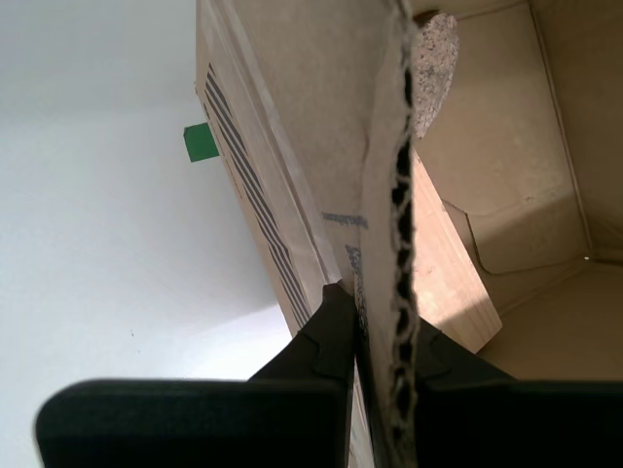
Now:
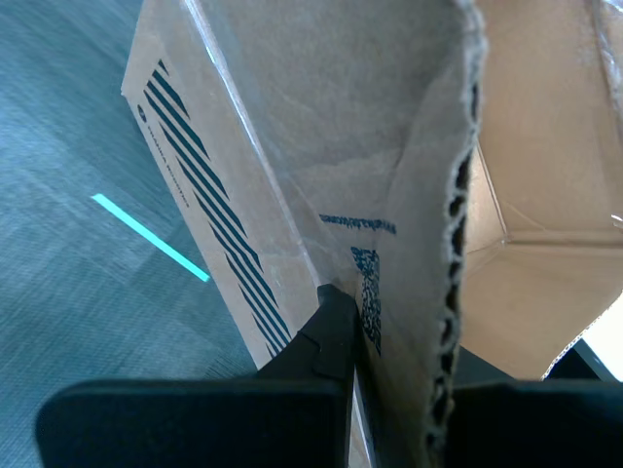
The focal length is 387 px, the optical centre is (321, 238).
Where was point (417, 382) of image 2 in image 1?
on the gripper
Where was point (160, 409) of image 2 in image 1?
on the gripper
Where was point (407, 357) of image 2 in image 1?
on the gripper
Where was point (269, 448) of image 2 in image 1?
on the gripper
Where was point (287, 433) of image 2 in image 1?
on the gripper
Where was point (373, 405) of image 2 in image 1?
on the gripper
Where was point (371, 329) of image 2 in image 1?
on the gripper
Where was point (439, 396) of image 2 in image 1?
on the gripper
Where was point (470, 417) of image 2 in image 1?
on the gripper
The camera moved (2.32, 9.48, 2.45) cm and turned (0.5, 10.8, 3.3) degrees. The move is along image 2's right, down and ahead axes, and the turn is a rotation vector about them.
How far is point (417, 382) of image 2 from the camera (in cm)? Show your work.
Match in image 1: it moves with the camera, so can't triangulate
Estimated depth: about 6.1 cm
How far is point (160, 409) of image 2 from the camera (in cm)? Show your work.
Match in image 1: it moves with the camera, so can't triangulate
Estimated depth: about 3.4 cm
